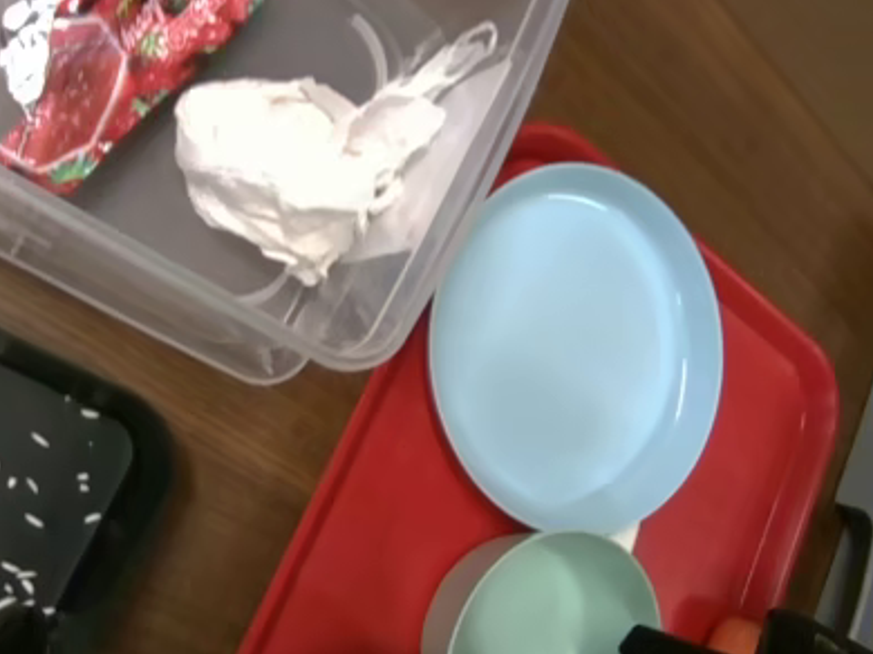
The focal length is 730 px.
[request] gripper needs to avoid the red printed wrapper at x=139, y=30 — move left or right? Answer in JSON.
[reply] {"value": "right"}
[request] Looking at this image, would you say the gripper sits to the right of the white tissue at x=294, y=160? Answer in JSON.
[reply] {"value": true}
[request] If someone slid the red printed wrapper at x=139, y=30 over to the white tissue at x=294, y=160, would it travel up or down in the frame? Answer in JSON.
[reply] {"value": "down"}
